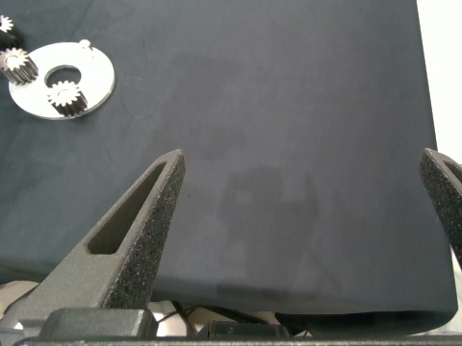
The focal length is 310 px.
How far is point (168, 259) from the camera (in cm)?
37.7
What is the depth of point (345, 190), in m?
0.444
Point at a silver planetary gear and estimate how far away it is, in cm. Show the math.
Position in the image: (67, 100)
Edges: (57, 84), (75, 113)
Size in the image = √((75 − 57)² + (113 − 84)²) = 34 px
True size ≈ 4.3 cm
Depth = focal length × true size ÷ size in the image = 310 × 4.3 ÷ 34 = 39.2 cm
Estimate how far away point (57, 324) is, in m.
0.060
